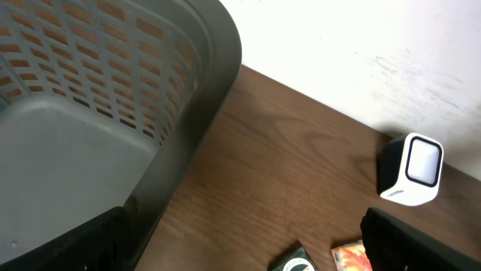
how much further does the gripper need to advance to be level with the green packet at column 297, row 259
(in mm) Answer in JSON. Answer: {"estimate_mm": 174}
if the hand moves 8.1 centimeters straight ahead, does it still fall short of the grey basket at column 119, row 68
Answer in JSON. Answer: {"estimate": true}
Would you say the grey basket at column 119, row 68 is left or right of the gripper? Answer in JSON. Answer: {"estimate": "left"}
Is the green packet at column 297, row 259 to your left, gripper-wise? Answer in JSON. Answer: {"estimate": false}
